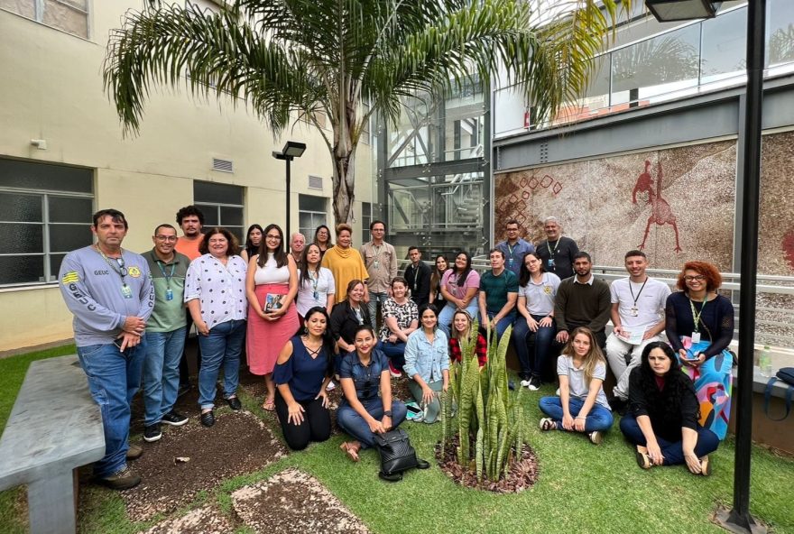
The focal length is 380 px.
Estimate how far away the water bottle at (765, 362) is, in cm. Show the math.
Edge pixels: (764, 345), (766, 376)
Actual size ≈ 28.2 cm
Apparent size = √((766 − 764)² + (376 − 345)²) = 31 px
Depth = focal length × actual size / apparent size = 380 × 28.2 / 31 = 345.7 cm
